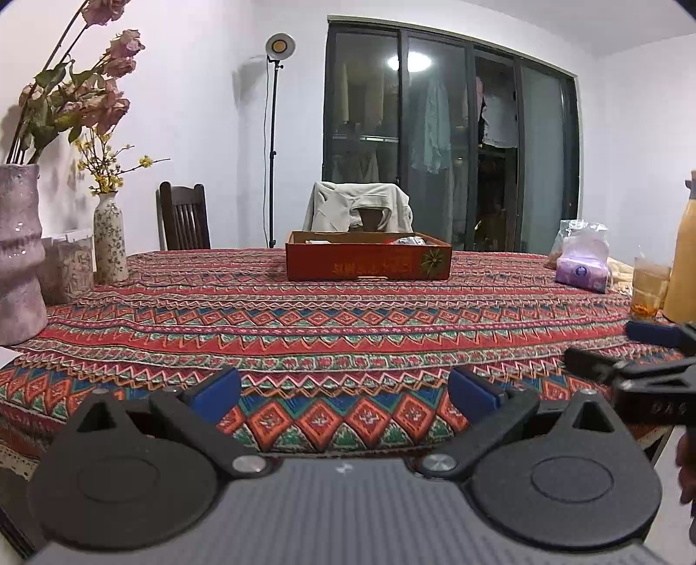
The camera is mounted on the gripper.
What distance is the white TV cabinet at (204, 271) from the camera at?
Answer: I can't spot any white TV cabinet.
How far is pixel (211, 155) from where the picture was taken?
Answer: Somewhere near 1.485 m.
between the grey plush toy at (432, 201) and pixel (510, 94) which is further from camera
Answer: I don't see any grey plush toy in this image.
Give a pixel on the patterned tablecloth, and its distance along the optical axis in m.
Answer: (305, 322), 0.406 m
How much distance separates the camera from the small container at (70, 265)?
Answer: That's 0.415 m.
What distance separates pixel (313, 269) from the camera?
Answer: 0.593 m, roughly.
